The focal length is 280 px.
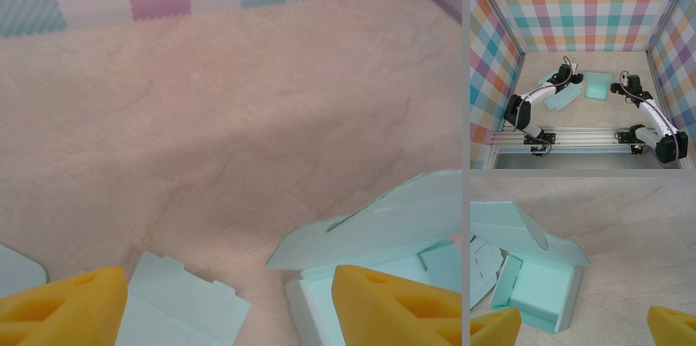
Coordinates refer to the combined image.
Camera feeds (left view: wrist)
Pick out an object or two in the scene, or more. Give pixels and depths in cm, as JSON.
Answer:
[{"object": "sheet", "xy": [181, 304], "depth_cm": 22.9}]

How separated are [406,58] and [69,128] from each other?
1.604 feet

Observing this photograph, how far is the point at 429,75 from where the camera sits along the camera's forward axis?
0.427m

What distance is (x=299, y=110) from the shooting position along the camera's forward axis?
0.355 meters

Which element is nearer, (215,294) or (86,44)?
(215,294)

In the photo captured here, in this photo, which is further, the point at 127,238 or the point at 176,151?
the point at 176,151

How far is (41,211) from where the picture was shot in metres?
0.252

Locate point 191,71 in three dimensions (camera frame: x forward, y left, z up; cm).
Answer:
(36.1, 4.5, 13.1)

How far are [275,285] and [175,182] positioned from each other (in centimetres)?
13.5

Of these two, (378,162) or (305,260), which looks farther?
(378,162)

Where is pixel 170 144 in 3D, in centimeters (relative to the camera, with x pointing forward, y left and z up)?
(30.5, 6.0, 3.2)

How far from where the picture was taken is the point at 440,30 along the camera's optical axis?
0.495 m

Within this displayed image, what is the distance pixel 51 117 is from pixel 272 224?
25.7 centimetres

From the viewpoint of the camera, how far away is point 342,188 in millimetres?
308

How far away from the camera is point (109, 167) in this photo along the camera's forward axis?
0.926 ft

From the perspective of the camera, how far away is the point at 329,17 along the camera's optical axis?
1.534 feet

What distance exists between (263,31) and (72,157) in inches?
12.61

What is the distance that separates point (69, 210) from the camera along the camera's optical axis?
25.6cm
